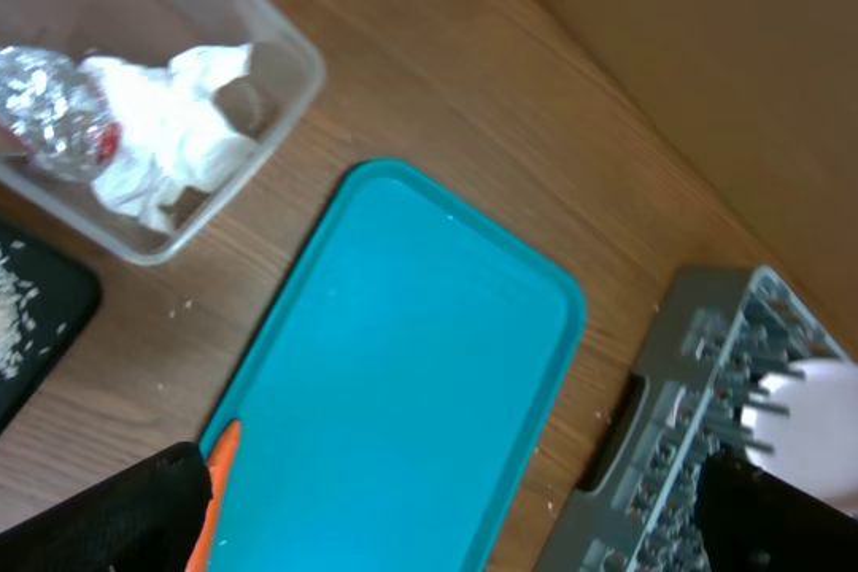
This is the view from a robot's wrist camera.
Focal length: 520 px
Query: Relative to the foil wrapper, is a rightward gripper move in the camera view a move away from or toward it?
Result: Away from
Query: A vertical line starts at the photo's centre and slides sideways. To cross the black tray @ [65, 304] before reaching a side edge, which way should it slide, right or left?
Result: Left
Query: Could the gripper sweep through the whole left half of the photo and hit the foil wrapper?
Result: Yes
